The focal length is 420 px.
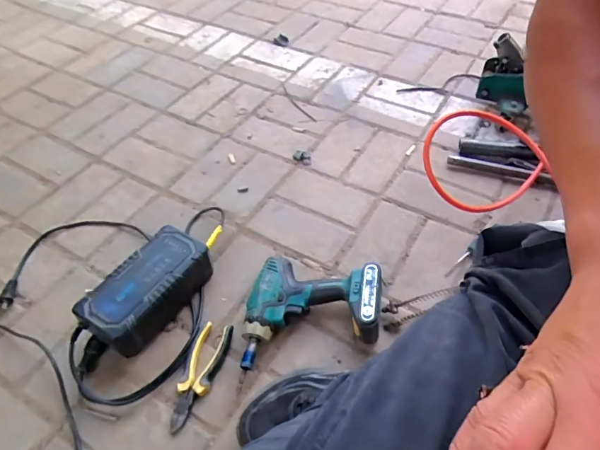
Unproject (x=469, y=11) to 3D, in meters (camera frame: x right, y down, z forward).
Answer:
(0.514, -0.647, 1.246)

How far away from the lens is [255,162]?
915 millimetres

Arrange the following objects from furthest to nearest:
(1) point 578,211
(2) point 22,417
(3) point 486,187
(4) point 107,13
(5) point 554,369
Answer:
(4) point 107,13 > (3) point 486,187 > (2) point 22,417 > (1) point 578,211 > (5) point 554,369

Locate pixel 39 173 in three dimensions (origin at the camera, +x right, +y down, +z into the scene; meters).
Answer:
(-0.538, -0.107, 0.936)

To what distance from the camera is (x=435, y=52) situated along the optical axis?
3.709 ft

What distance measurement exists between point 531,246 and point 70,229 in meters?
0.80

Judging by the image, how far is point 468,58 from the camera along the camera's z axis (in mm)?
1098

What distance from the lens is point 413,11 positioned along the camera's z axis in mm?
1264

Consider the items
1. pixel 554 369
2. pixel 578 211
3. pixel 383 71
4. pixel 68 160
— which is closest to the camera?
pixel 554 369

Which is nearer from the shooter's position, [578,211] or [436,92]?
[578,211]

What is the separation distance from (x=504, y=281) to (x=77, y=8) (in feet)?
5.01

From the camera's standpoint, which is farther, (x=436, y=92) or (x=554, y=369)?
(x=436, y=92)

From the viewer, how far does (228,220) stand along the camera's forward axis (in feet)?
2.70

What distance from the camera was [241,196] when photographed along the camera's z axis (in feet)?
2.79

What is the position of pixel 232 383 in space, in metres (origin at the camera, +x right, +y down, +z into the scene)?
(-0.098, 0.233, 0.635)

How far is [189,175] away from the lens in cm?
90.8

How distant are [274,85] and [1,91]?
2.251 ft

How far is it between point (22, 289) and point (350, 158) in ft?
2.12

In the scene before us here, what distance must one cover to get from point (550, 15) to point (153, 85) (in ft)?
3.36

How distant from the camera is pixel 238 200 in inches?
33.26

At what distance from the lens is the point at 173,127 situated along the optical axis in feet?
3.31

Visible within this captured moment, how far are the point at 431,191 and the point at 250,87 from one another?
1.760ft
